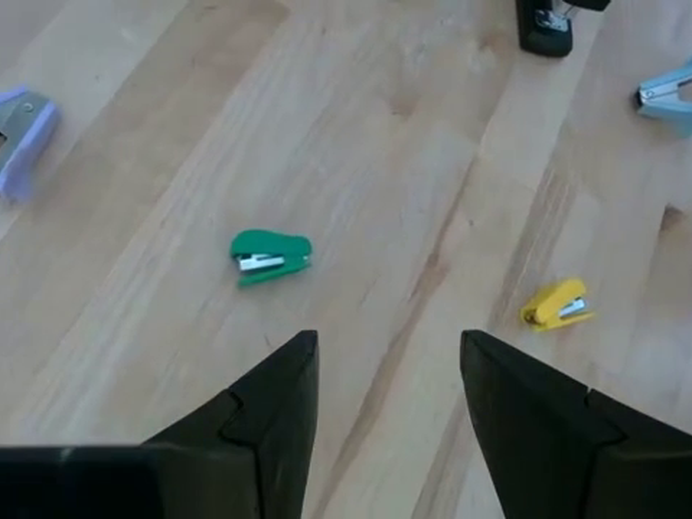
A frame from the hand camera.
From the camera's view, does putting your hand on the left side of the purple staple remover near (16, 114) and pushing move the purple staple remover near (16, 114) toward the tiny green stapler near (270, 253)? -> yes
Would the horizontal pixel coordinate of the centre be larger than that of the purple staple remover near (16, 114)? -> yes
